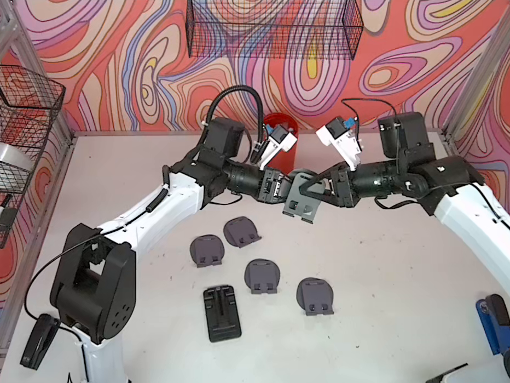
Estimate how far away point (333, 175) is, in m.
0.665
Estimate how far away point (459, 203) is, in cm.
51.7
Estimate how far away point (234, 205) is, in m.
0.746
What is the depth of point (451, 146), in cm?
125.8
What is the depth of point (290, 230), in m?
1.010
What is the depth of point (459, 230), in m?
0.525
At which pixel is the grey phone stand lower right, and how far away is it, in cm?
(314, 296), 89.4 cm
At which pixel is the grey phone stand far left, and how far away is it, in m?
(207, 250), 0.969 m
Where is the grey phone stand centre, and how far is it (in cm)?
(262, 276), 92.4 cm
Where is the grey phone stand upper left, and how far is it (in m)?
(239, 231), 0.998 m
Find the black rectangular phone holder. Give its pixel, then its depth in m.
(222, 314), 0.854 m
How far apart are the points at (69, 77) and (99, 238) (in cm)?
75.0
